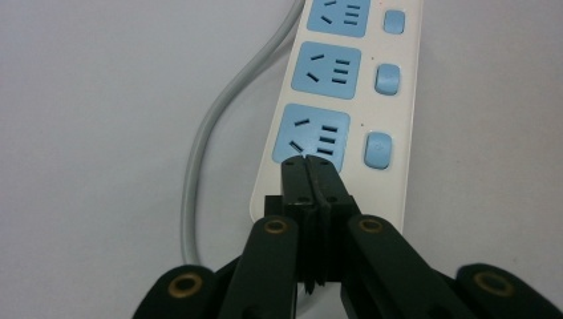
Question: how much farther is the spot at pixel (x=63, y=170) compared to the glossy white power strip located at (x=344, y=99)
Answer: 1.0 in

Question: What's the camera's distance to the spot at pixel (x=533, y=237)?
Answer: 6.0 in

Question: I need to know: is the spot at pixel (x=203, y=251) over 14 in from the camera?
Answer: no

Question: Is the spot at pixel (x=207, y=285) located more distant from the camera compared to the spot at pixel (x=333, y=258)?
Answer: no

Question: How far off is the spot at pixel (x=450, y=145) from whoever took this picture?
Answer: 6.8 in

